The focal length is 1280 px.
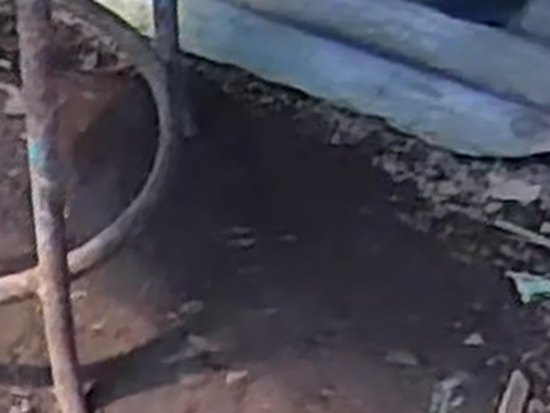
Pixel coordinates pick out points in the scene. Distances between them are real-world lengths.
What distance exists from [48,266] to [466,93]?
0.387 metres

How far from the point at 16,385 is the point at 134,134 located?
0.222 metres

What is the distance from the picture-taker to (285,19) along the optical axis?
1.028m

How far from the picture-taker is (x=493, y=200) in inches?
37.23

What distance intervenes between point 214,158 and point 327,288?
140 millimetres

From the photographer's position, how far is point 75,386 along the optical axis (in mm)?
773

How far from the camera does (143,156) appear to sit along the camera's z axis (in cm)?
93.7

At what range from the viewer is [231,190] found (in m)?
0.940

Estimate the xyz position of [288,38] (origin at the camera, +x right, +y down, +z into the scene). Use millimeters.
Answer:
(9, -130, 1007)

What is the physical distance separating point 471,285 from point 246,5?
0.296 m

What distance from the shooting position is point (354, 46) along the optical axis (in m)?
1.009

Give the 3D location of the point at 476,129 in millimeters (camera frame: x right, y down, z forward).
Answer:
(144, -55, 960)

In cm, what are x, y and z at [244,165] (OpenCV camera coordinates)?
(-2.3, -3.1, 95.8)

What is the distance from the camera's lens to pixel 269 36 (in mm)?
1006

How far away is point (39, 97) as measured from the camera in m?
0.627

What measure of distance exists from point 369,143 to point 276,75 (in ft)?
0.296

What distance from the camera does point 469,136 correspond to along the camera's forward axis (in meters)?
0.960

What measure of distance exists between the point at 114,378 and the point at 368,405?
0.162m
